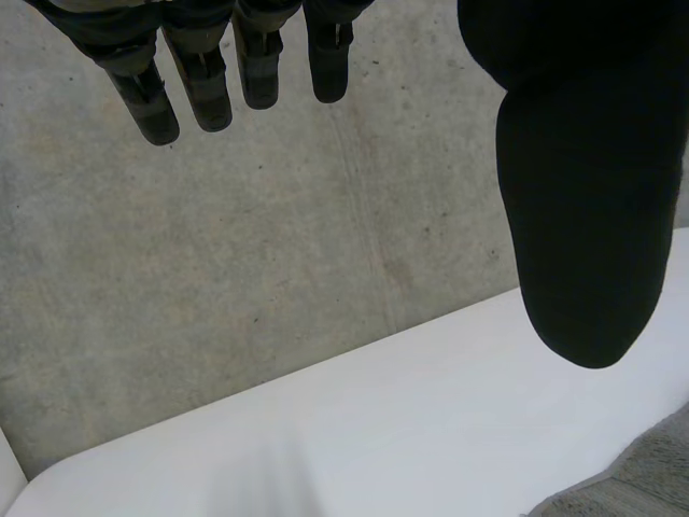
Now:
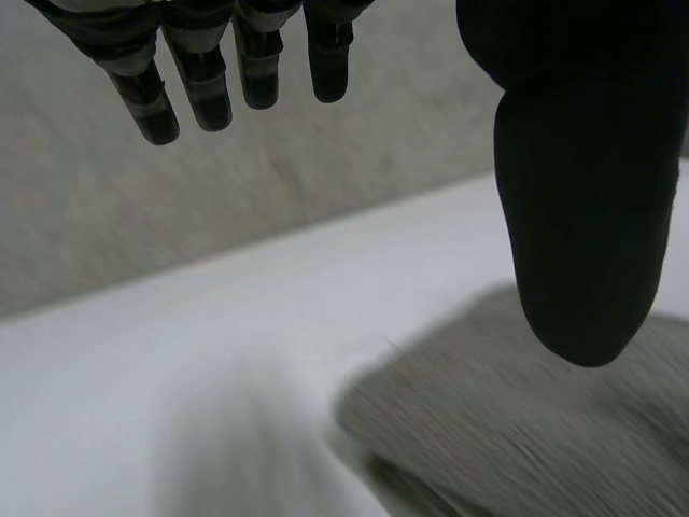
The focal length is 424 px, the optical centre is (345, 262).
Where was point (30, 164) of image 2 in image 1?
[186, 285]
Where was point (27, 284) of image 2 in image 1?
[177, 390]
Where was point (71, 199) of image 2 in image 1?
[216, 313]
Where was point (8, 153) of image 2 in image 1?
[170, 278]
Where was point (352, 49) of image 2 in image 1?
[456, 156]
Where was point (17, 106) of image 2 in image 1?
[180, 238]
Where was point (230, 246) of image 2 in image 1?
[349, 346]
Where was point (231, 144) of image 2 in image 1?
[350, 253]
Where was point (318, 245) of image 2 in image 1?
[436, 344]
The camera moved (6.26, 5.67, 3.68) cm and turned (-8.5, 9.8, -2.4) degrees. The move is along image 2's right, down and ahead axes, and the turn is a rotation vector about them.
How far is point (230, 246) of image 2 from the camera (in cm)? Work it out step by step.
In image 1: (349, 346)
Lens distortion: small
Without the rotation = (349, 346) rotated by (8.5, -9.8, 2.4) degrees = (274, 281)
Disparity in x = 274 - 230 = 44 px
Pixels from centre = 274 - 345 = -71 px
Depth = (focal length × move right - pixels from centre × move ahead) / disparity = (424 × 6.26 - (-71) × 3.68) / 44 = (2654.24 - (-261.28)) / 44 = 2915.52 / 44 = 66.3 cm
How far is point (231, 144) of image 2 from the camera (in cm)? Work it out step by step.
In image 1: (350, 253)
Lens distortion: small
Without the rotation = (350, 253) rotated by (8.5, -9.8, 2.4) degrees = (278, 187)
Disparity in x = 278 - 231 = 47 px
Pixels from centre = 278 - 345 = -67 px
Depth = (focal length × move right - pixels from centre × move ahead) / disparity = (424 × 6.26 - (-67) × 3.68) / 47 = (2654.24 - (-246.56)) / 47 = 2900.8 / 47 = 61.7 cm
